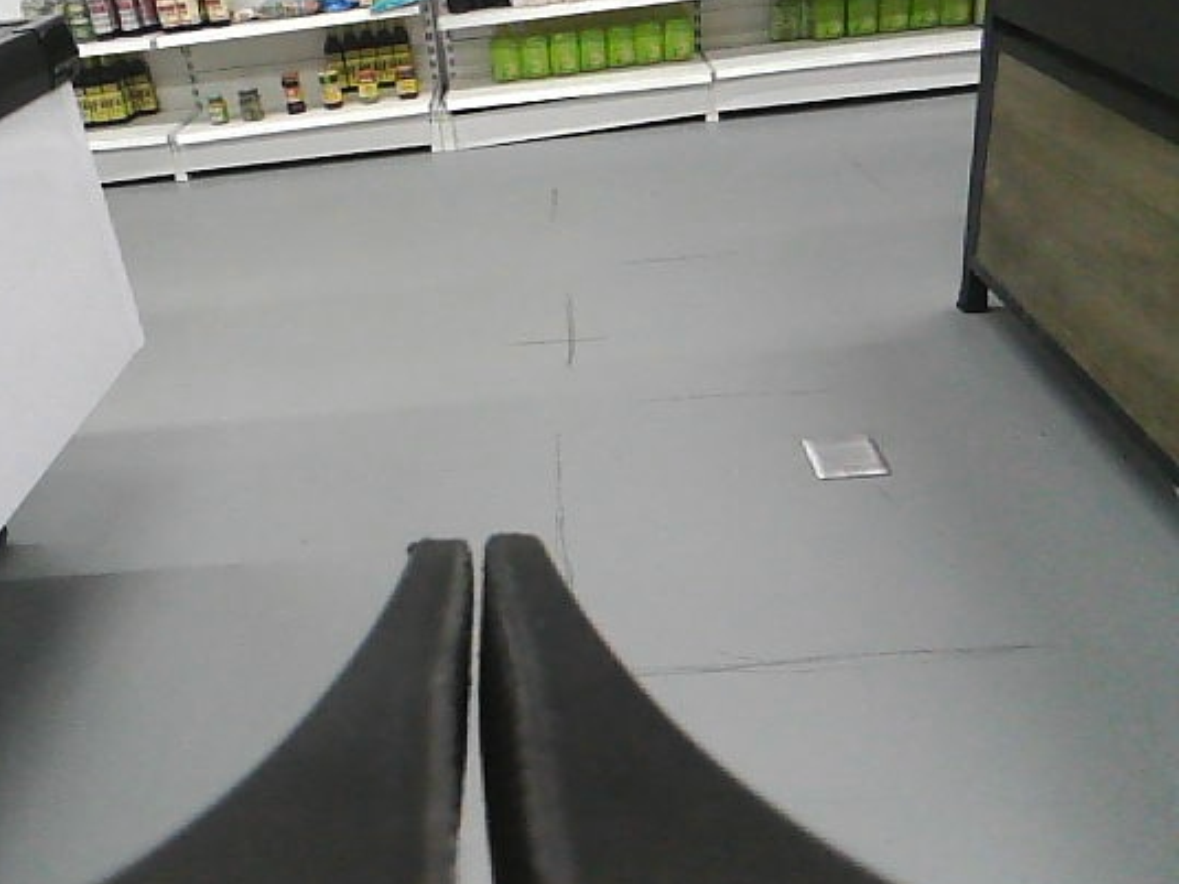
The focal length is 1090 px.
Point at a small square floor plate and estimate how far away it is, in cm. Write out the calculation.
Location: (853, 457)
Endpoints: (808, 460), (883, 454)
Span in pixels = sqrt((883 - 808)**2 + (460 - 454)**2) = 75 px
Actual span ~ 12.0 cm
Distance = focal length * actual span / span in pixels = 1090 * 12.0 / 75 = 174.4 cm
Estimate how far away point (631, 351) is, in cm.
223.3
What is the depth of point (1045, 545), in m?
1.54
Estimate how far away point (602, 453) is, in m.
1.90
